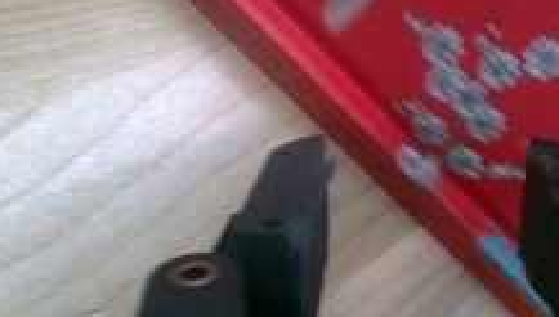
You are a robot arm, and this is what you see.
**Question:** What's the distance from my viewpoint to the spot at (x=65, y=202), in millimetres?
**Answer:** 101 mm

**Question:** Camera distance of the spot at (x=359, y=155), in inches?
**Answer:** 4.7 in

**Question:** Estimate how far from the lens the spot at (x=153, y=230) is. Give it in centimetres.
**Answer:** 10.4 cm

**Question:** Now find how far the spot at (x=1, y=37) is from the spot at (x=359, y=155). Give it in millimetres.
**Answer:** 69 mm

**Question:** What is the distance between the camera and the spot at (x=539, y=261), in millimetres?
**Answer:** 83 mm

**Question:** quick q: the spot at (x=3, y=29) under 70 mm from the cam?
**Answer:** no

